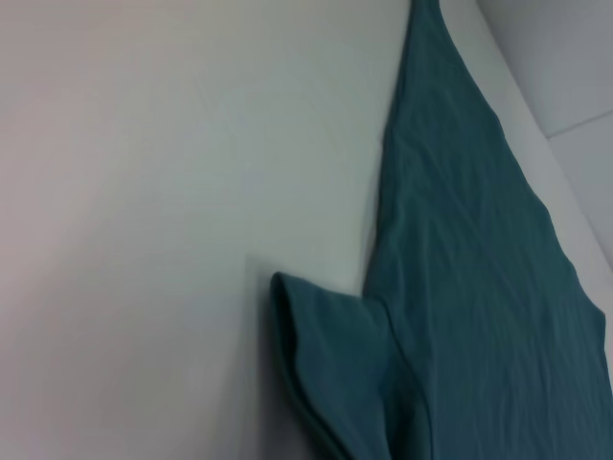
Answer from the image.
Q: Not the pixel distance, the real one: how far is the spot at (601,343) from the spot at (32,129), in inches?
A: 29.7
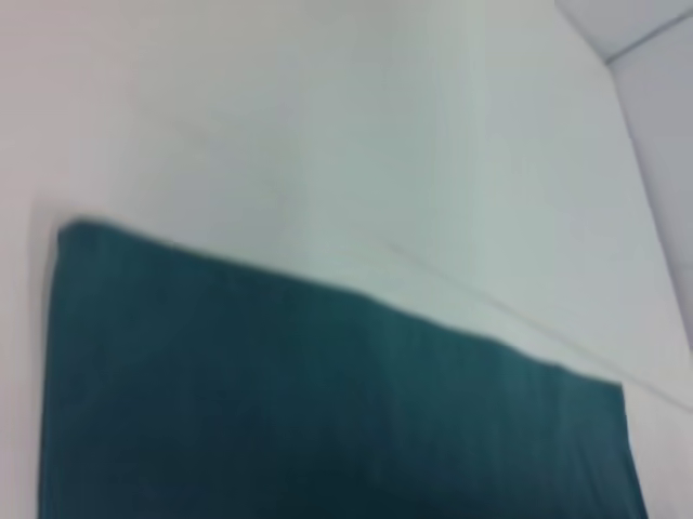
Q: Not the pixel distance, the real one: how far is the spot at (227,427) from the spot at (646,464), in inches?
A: 19.1
